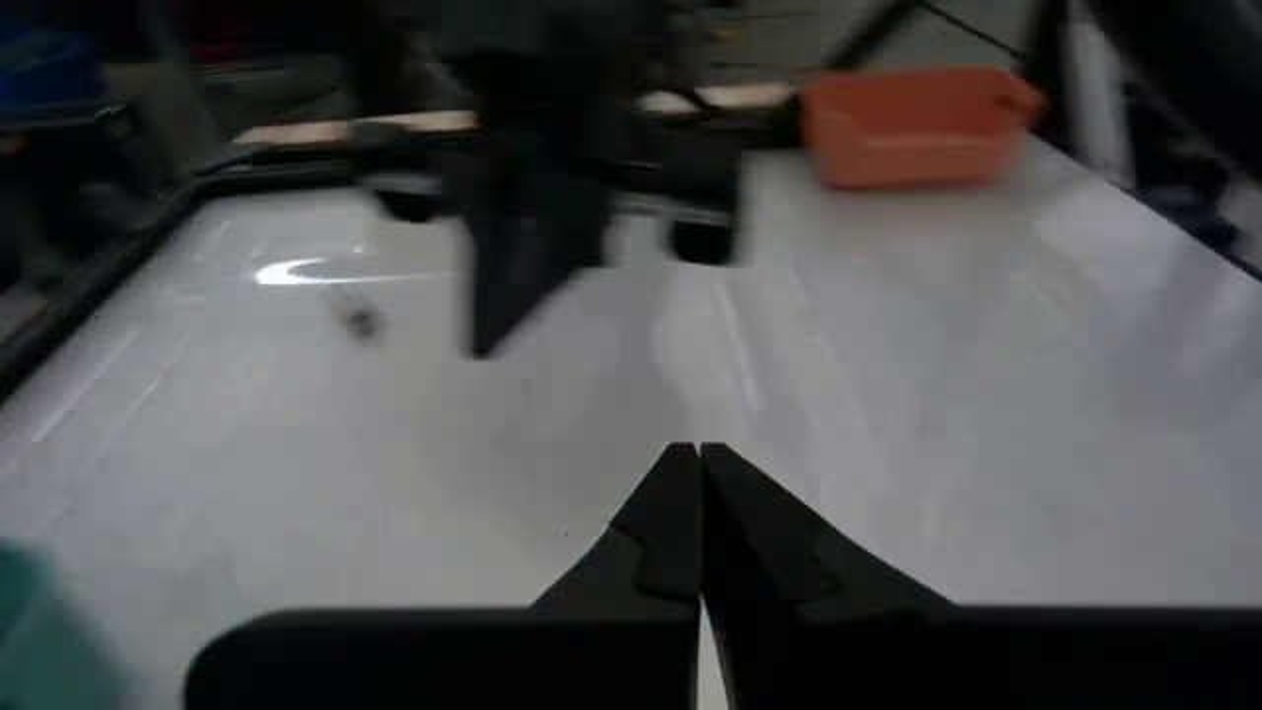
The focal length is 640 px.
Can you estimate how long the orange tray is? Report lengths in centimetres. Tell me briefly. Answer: Around 16.5 cm, longest side.
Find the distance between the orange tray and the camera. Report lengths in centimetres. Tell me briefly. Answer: 53.0 cm or so.
